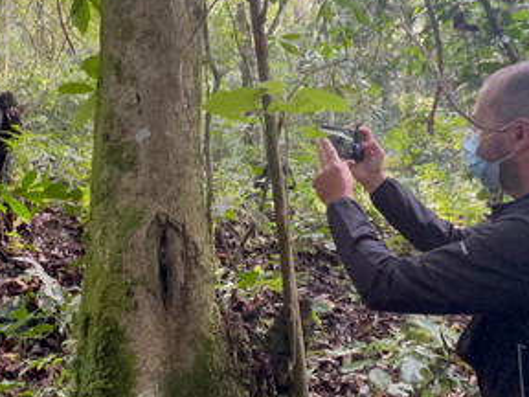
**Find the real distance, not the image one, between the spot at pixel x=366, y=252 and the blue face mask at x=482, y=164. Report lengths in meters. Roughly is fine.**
0.31m

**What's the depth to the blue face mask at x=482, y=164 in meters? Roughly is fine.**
1.04m

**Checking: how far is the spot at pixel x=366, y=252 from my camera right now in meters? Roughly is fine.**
0.91m

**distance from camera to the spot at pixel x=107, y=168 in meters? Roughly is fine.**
0.66m

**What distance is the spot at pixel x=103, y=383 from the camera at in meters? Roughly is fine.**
0.58m

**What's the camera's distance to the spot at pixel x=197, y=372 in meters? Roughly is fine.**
0.60m

